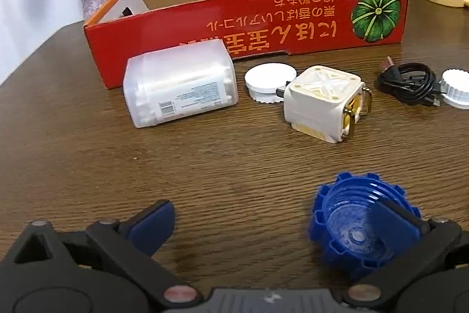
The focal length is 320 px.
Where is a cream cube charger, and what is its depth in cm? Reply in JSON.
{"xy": [325, 101], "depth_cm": 18.9}
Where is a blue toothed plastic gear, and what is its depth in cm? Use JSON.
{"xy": [358, 234], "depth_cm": 13.2}
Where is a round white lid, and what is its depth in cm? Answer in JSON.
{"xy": [461, 87], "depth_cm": 22.3}
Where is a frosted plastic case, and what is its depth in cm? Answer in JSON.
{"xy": [171, 84], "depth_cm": 21.4}
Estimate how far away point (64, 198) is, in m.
0.178
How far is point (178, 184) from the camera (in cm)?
18.5
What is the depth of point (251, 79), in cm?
24.6
